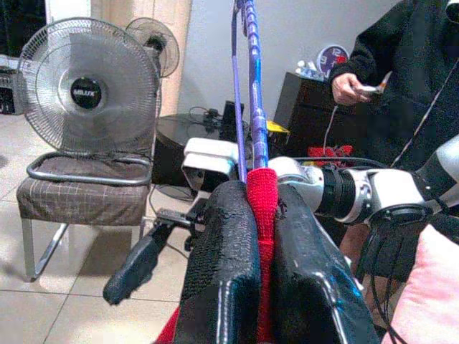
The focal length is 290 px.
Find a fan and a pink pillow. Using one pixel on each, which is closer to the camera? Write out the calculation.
Fan: pixel (88, 85), depth ≈ 93.1 cm
Pink pillow: pixel (426, 317), depth ≈ 59.3 cm
Comparison: 59.3 < 93.1
Closer: pink pillow
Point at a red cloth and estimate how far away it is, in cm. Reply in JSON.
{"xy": [262, 179], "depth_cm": 7.7}
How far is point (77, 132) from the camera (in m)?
1.026
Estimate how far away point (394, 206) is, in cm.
32.2
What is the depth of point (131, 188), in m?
1.064
